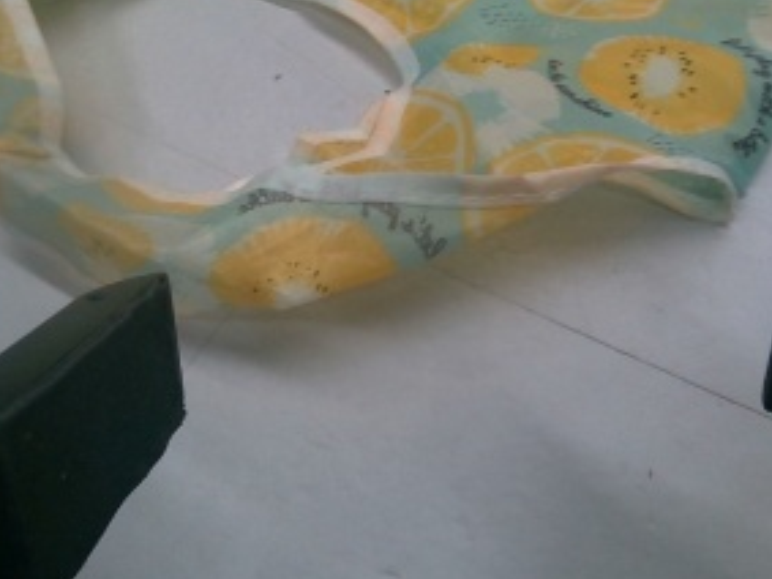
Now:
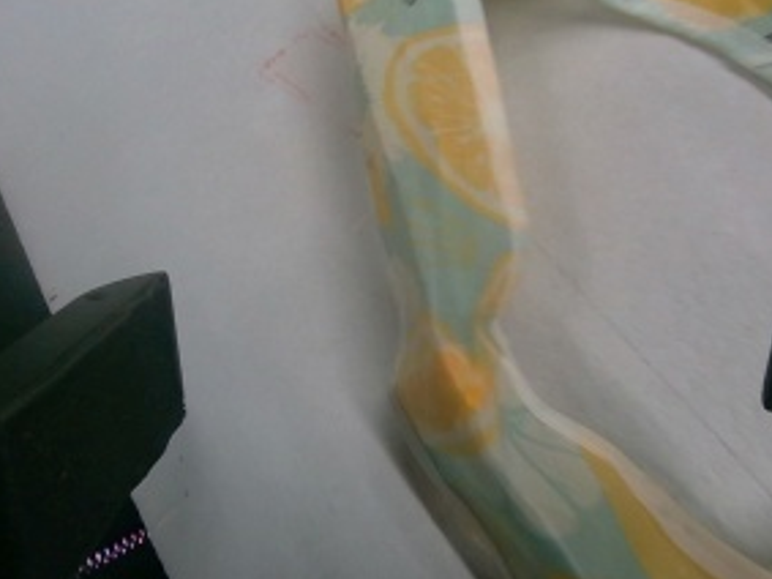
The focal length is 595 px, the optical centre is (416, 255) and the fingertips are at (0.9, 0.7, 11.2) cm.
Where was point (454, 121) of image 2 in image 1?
out of view
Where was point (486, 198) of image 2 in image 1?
[19, 72]
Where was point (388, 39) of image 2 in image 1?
out of view
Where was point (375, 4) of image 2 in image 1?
out of view
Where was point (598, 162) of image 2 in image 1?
[154, 65]
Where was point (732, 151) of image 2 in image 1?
[240, 33]
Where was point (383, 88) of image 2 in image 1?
out of view
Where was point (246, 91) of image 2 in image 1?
out of view
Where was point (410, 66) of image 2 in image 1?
out of view
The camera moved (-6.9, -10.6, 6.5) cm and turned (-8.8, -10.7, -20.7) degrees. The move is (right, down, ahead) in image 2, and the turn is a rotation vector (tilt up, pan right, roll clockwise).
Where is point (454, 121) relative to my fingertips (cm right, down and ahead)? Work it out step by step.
Match in image 1: out of view, so can't triangulate
Depth ≈ 12.4 cm
Right of the camera = (x - centre x) × depth / focal length = (454 - 416) × 12.4 / 595 = 0.8 cm
Down from the camera = (y - centre y) × depth / focal length = (121 - 255) × 12.4 / 595 = -2.8 cm
From the fingertips = (right, down, depth) - fingertips = (0.8, -2.8, 12.4) - (0.9, 0.7, 11.2) = (-0.1, -3.5, 1.2) cm
Between the fingers? no
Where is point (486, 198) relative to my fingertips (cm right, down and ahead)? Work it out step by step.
Match in image 1: (19, 72)
Lens distortion: small
Corrected for the turn = (19, 72) rotated by (8.8, 10.7, 20.7) degrees = (240, -121)
Shift in y = -121 - 198 = -319 px
Pixels from centre = -121 - 255 = -376 px
Depth = (focal length × move down - pixels from centre × move ahead) / shift = (595 × (-10.6) - (-376) × 6.5) / (-319) = (-6307 - (-2444)) / (-319) = -3863 / (-319) = 12.1 cm
Right of the camera = (x - centre x) × depth / focal length = (486 - 416) × 12.1 / 595 = 1.4 cm
Down from the camera = (y - centre y) × depth / focal length = (198 - 255) × 12.1 / 595 = -1.2 cm
From the fingertips = (right, down, depth) - fingertips = (1.4, -1.2, 12.1) - (0.9, 0.7, 11.2) = (0.5, -1.9, 0.9) cm
Between the fingers? maybe
